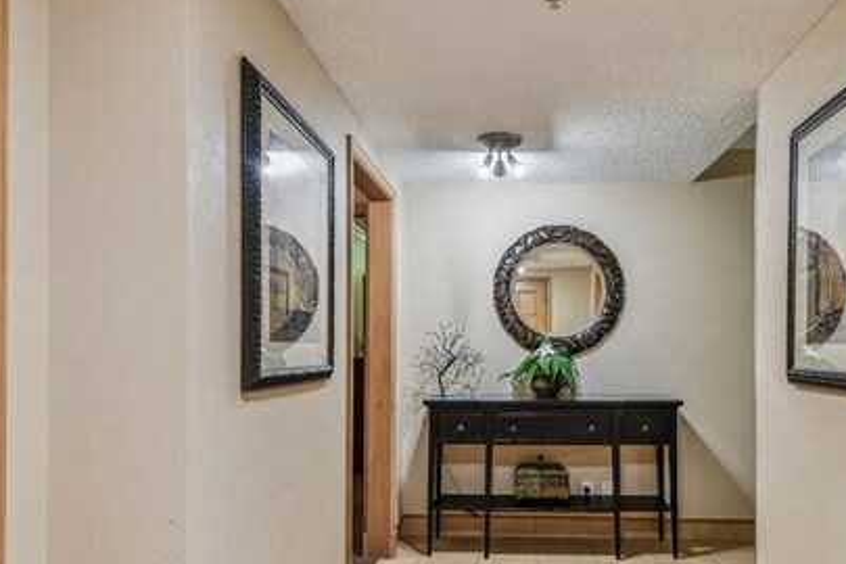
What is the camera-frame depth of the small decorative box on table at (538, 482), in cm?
380.1
